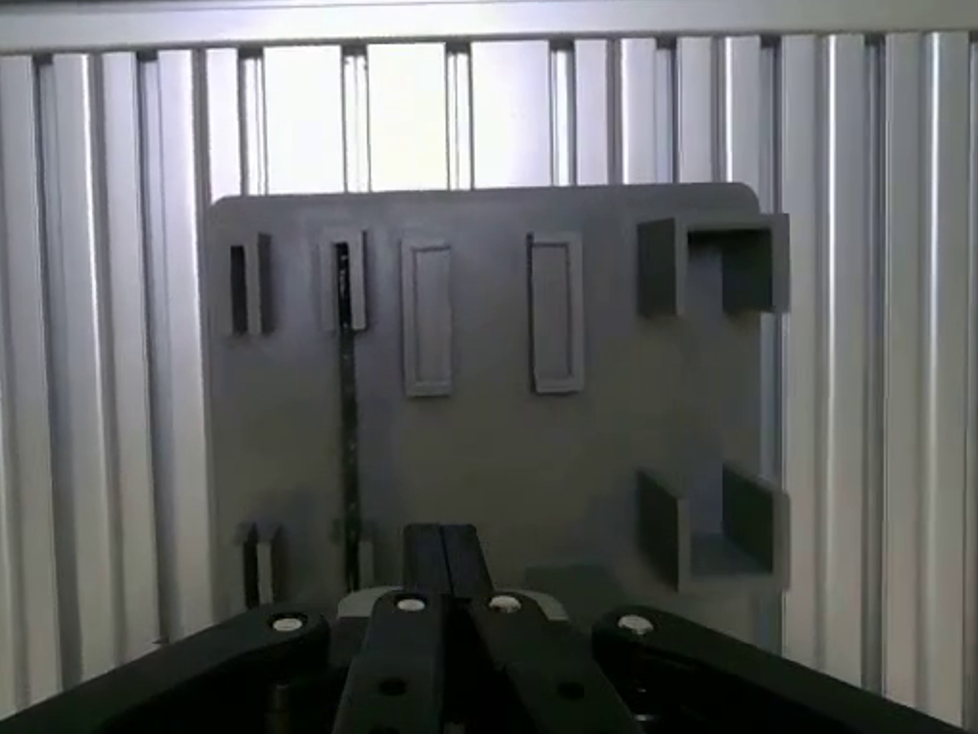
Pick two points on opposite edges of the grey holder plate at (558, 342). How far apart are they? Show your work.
Physical span ≈ 20.6 cm
Edges: (215, 405), (760, 391)
Apparent span = sqrt((760 - 215)^2 + (405 - 391)^2) = 545 px
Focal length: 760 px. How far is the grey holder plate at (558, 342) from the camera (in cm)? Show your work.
Distance = focal length * physical span / apparent span = 760 * 20.6 / 545 = 28.7 cm
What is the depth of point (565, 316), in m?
0.276
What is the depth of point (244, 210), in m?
0.283
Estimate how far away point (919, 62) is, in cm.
28.9
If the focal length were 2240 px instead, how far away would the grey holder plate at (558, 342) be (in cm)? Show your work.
Distance = focal length * physical span / apparent span = 2240 * 20.6 / 545 = 84.7 cm
